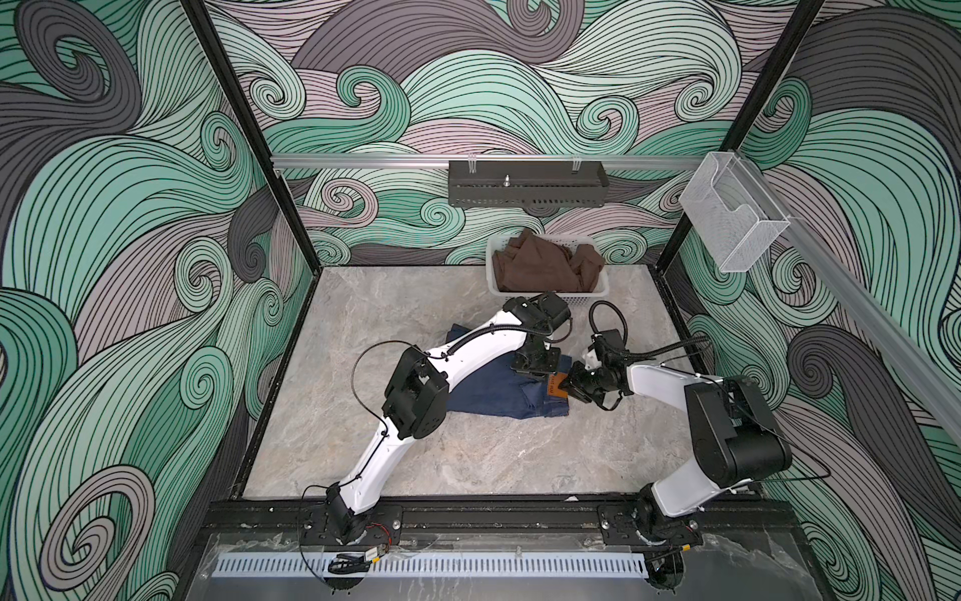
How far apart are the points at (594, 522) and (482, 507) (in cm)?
23.5
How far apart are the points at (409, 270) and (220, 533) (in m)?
0.821
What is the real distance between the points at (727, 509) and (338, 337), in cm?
103.6
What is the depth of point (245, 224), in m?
0.909
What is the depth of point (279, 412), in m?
0.912
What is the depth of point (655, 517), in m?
0.656
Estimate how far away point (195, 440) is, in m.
0.742
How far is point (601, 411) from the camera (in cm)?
91.7
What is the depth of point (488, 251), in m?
1.159
